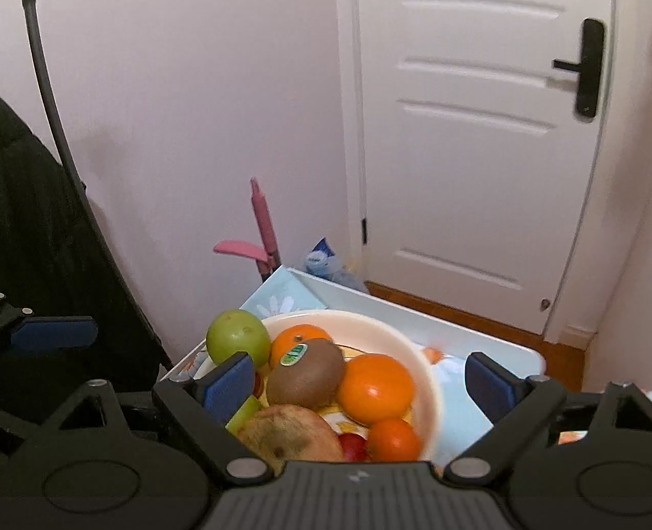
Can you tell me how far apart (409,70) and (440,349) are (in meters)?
0.981

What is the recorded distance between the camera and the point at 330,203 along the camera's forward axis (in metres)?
1.344

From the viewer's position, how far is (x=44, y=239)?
0.427 metres

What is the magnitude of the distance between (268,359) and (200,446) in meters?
0.246

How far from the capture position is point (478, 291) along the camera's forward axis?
1.332 m

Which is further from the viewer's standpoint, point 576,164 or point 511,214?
point 511,214

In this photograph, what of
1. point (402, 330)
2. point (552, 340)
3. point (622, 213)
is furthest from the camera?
point (552, 340)

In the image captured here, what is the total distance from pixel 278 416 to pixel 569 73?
1.052m

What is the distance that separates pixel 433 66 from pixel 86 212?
3.240ft

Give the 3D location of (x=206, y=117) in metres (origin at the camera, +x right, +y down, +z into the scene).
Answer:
(-0.275, -0.333, 0.792)

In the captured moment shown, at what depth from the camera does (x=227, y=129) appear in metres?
0.858

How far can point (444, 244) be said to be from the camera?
1309 millimetres

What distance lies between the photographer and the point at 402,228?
137.3 centimetres

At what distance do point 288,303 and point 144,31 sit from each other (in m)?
0.621

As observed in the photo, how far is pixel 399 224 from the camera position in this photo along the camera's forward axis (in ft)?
4.505

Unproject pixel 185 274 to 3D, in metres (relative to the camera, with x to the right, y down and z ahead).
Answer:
(-0.341, 0.023, 0.879)

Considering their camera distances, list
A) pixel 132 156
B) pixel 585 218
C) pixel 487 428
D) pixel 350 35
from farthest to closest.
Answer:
pixel 350 35 > pixel 585 218 > pixel 132 156 > pixel 487 428

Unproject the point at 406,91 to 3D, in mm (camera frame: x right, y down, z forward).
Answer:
(242, -541, 1081)

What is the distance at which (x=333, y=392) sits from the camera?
0.835ft

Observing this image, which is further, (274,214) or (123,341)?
(274,214)

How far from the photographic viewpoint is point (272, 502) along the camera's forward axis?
4.9 cm

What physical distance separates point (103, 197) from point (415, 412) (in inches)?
26.15

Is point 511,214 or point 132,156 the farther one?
point 511,214
